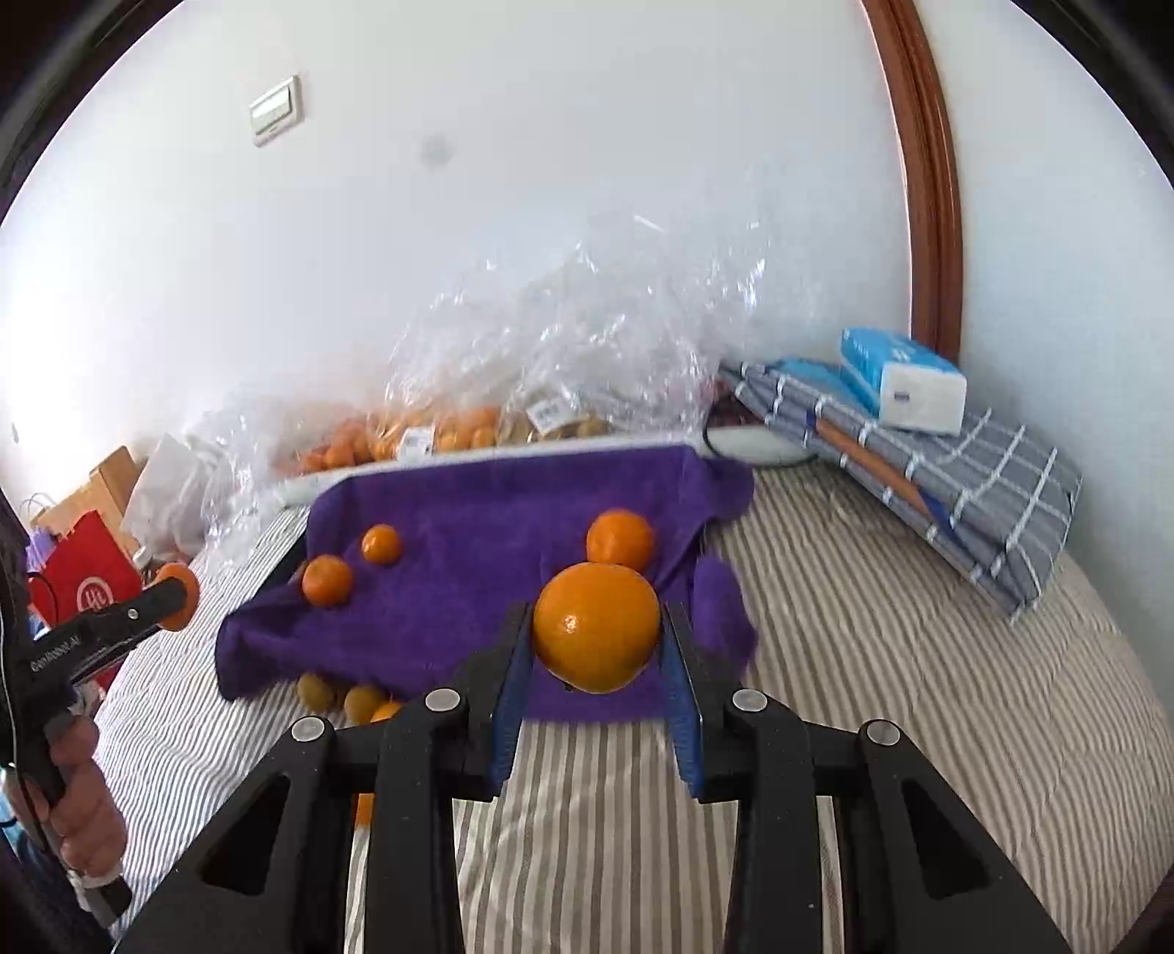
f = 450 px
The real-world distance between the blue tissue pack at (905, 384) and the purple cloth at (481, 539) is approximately 36.2 centimeters.
